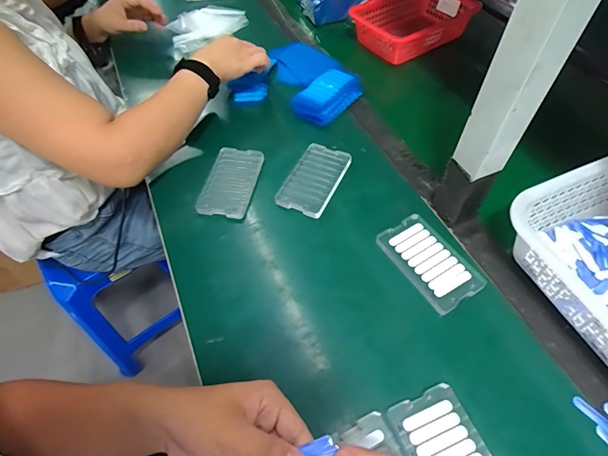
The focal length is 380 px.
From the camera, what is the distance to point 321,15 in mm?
807

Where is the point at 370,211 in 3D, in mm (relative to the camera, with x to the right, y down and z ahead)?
(92, -23, 517)

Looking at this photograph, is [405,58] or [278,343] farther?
[405,58]

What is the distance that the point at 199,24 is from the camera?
2.671 feet

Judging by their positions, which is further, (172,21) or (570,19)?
(172,21)

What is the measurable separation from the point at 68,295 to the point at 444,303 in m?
0.795

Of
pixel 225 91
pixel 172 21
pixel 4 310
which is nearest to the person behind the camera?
pixel 225 91

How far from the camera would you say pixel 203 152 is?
599 millimetres

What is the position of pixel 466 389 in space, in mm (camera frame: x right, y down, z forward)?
(163, 163, 380)

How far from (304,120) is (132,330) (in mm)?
870

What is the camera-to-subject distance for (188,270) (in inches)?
18.96

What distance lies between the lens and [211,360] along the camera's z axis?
41.1cm

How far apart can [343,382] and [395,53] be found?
585 mm

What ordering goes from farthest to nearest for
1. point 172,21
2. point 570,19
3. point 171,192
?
point 172,21
point 171,192
point 570,19

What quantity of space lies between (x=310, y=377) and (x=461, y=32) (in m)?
0.719

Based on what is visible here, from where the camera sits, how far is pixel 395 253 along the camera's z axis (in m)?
0.466

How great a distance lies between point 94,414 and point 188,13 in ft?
2.734

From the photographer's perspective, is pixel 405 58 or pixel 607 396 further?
pixel 405 58

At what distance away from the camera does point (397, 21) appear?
0.809m

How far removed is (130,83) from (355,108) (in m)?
0.427

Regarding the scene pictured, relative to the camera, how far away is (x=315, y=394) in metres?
0.385

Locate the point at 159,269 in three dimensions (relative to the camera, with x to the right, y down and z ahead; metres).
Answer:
(-0.483, 0.140, 1.261)

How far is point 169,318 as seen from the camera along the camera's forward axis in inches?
41.71
